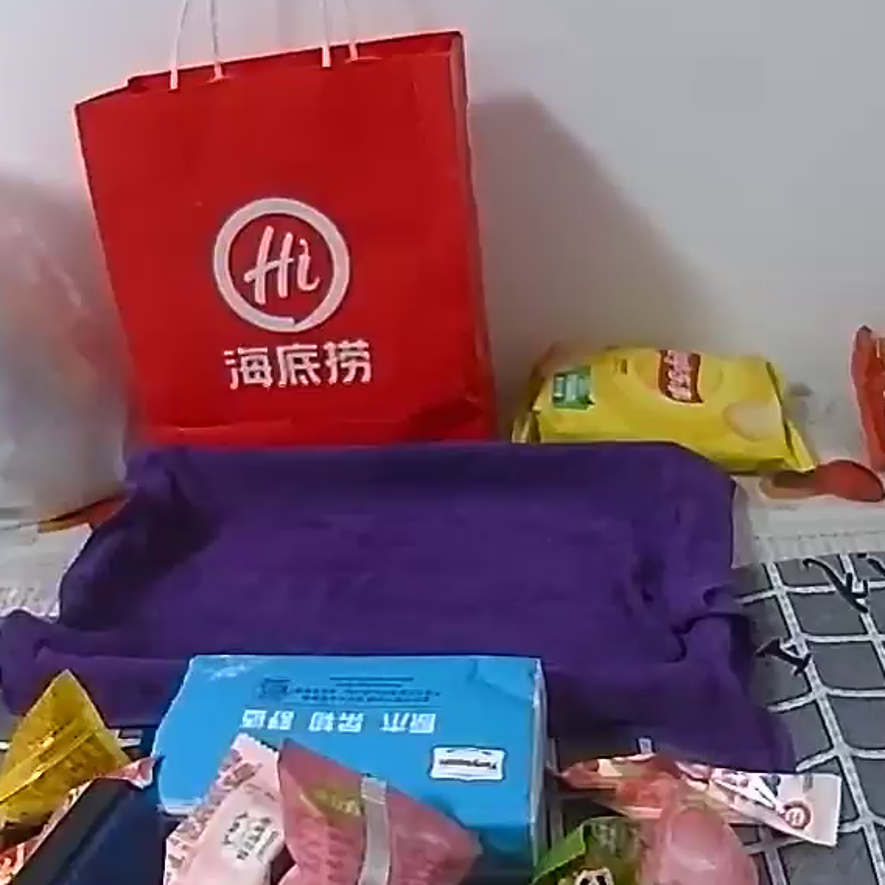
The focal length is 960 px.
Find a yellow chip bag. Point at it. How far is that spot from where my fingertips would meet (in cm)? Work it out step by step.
Where the fingertips would meet: pixel (569, 783), depth ~ 12.9 cm
Yellow chip bag: pixel (717, 405), depth ~ 61.7 cm
Forward = object depth - fingertip depth = 61.7 - 12.9 = 48.8 cm
Right of the fingertips ~ 10.1 cm
Down from the fingertips ~ -11.1 cm
Distance = sqrt(forward**2 + right**2 + down**2) = sqrt(48.8**2 + 10.1**2 + (-11.1)**2) = 51.1 cm
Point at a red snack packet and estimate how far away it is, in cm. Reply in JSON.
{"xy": [372, 874], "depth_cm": 27.7}
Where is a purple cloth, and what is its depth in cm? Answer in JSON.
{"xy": [588, 559], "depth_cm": 53.4}
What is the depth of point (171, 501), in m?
0.56
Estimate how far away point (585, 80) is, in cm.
60.0
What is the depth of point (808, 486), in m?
0.60
